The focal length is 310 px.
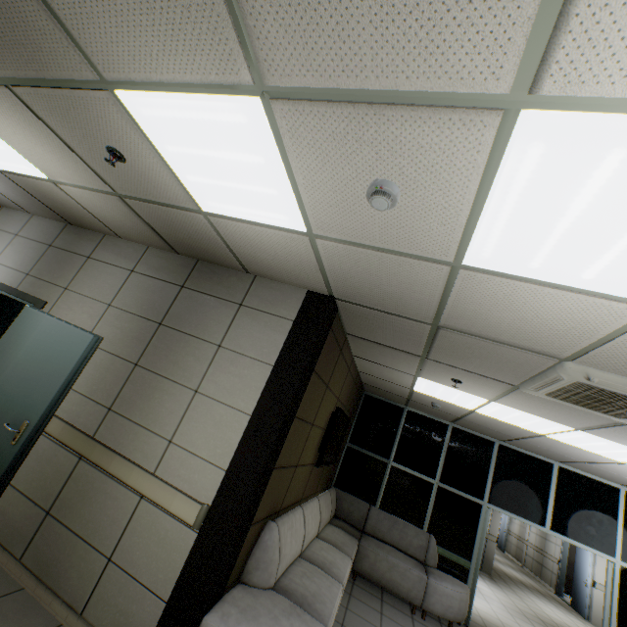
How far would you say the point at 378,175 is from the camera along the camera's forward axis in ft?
5.08

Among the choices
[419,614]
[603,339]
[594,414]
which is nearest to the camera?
[603,339]

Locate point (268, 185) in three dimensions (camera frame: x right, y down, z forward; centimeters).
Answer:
(-28, -79, 195)

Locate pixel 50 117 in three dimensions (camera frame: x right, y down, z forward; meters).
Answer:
(-1.85, -1.38, 2.21)

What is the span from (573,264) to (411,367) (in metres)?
2.90

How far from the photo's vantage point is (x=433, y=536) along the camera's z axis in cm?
615

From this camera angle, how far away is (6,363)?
3.53 meters

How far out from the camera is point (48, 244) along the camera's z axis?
14.6 feet

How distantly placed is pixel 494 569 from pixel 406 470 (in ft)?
28.8

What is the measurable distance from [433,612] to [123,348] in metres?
6.29

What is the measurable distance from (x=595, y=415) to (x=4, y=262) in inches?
303

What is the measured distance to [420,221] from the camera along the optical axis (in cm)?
172

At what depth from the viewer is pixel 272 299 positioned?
3.30m

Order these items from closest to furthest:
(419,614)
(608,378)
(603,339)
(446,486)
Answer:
(603,339)
(608,378)
(419,614)
(446,486)

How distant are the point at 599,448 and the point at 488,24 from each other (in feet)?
17.9

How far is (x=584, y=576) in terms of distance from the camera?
33.7ft

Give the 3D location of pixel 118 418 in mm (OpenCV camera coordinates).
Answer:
(-1936, 1043, 3105)

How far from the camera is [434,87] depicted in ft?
3.61

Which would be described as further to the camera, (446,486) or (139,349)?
(446,486)

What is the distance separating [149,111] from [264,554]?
3.62m

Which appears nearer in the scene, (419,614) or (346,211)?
(346,211)

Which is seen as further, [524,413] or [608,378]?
[524,413]

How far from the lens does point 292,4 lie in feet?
3.42
